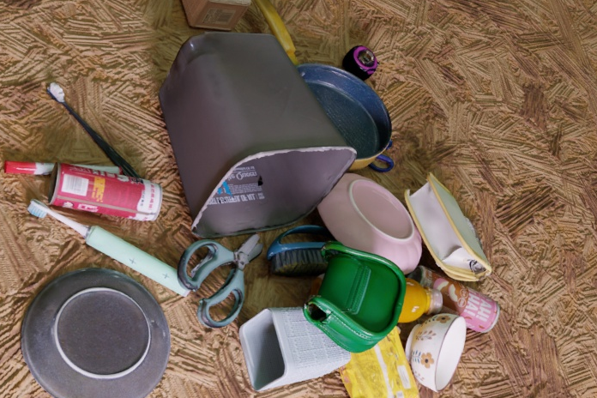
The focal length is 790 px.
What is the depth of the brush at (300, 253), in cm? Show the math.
Edges: (274, 240), (333, 240)
Actual span across the view: about 8.4 cm
Apparent span = 333 - 274 = 59 px
Depth = focal length * actual span / apparent span = 790 * 8.4 / 59 = 112.5 cm
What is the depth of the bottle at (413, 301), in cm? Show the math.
Edges: (321, 275), (438, 312)
Actual span across the view: about 17.3 cm
Apparent span = sqrt((438 - 321)^2 + (312 - 275)^2) = 123 px
Depth = focal length * actual span / apparent span = 790 * 17.3 / 123 = 111.1 cm
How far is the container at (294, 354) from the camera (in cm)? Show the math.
Edges: (248, 378), (349, 352)
Actual span across the view: about 13.6 cm
Apparent span = sqrt((349 - 248)^2 + (378 - 352)^2) = 104 px
Depth = focal length * actual span / apparent span = 790 * 13.6 / 104 = 103.3 cm
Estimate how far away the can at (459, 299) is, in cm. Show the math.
Edges: (420, 265), (493, 327)
Actual span across the view: about 14.7 cm
Apparent span = sqrt((493 - 420)^2 + (327 - 265)^2) = 96 px
Depth = focal length * actual span / apparent span = 790 * 14.7 / 96 = 121.0 cm
